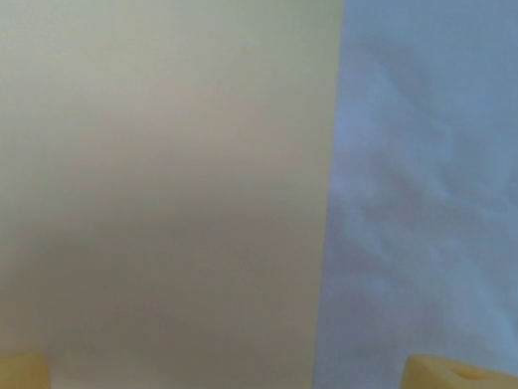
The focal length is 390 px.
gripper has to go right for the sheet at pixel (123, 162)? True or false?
False.

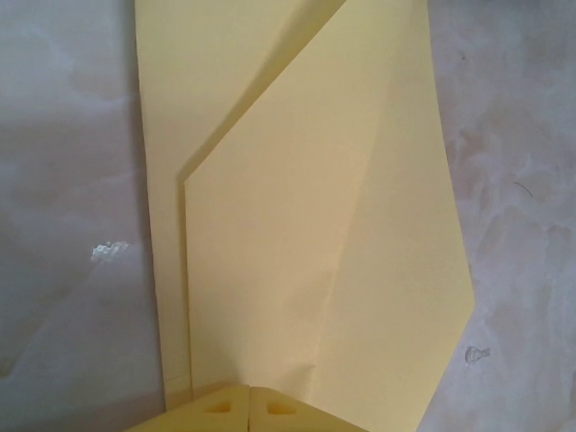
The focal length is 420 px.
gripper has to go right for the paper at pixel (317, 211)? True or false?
True.

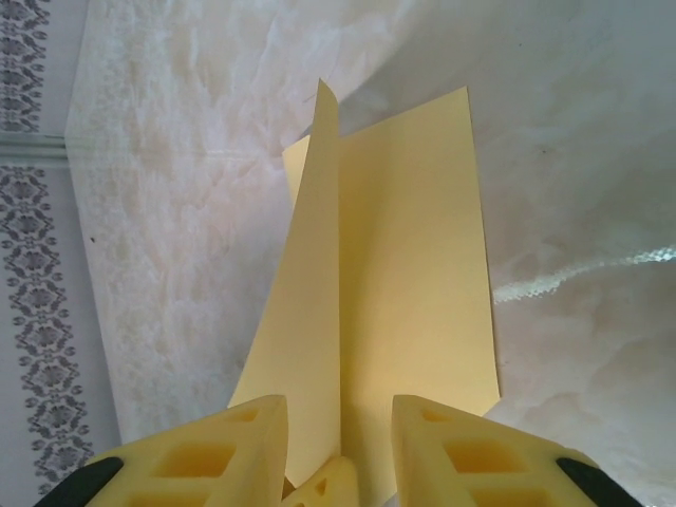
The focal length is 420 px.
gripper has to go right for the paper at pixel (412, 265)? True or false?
True.

